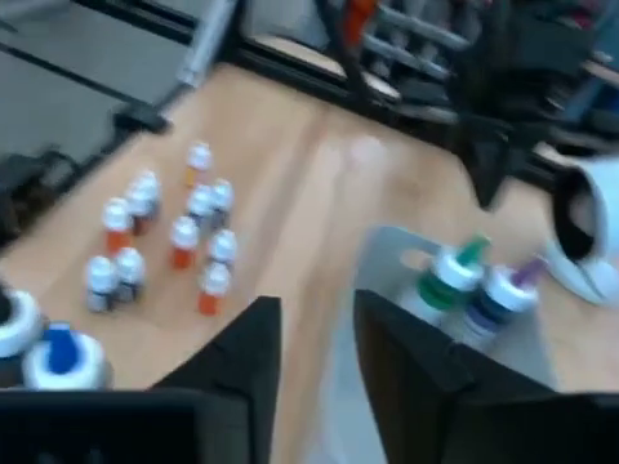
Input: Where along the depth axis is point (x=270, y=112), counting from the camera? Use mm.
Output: 561 millimetres
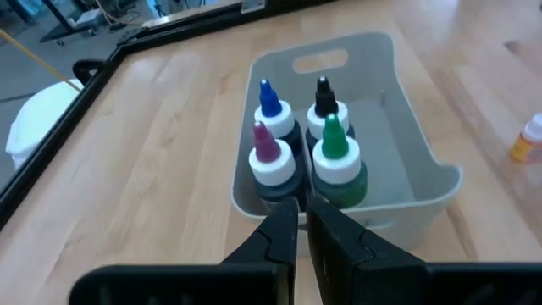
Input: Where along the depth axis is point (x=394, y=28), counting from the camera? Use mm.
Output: 432 millimetres
